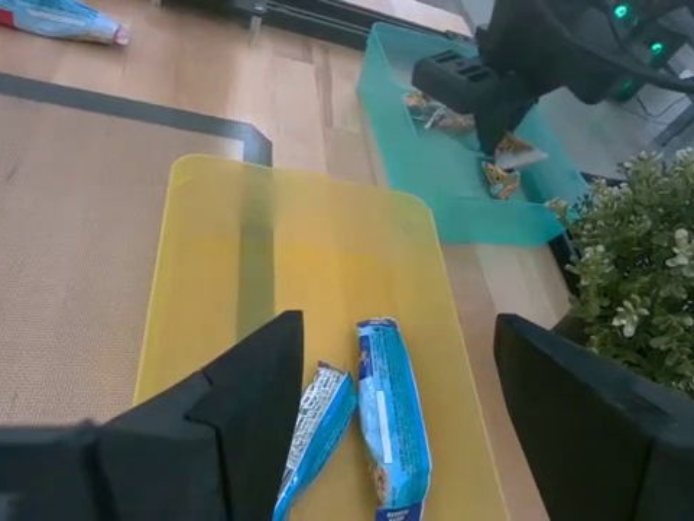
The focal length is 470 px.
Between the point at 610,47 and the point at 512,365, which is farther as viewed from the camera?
the point at 610,47

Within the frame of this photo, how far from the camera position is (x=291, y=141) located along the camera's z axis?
452mm

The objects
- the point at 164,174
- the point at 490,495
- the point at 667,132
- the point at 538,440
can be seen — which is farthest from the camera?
the point at 667,132

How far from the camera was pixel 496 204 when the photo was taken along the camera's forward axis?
40.1 centimetres

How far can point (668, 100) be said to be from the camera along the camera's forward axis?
9.675 ft

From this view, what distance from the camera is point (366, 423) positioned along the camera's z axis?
29.1 centimetres

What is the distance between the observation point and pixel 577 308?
301 millimetres

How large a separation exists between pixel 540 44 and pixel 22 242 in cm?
37.7

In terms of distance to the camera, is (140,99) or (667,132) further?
(667,132)

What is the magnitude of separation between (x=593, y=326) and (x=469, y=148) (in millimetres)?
315

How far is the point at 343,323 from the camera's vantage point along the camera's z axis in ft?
1.16

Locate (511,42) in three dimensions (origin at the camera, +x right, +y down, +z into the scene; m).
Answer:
(0.120, -0.159, 0.334)

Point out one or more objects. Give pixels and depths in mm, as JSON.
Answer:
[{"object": "yellow plastic tray", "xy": [313, 246], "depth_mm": 384}]

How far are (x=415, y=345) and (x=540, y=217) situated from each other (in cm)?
19.2

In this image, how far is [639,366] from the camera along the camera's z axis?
0.903 feet

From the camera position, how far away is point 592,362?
3.05 inches

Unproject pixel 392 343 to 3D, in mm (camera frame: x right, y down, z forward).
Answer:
(32, 58, 323)

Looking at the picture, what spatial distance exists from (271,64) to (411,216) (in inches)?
10.75
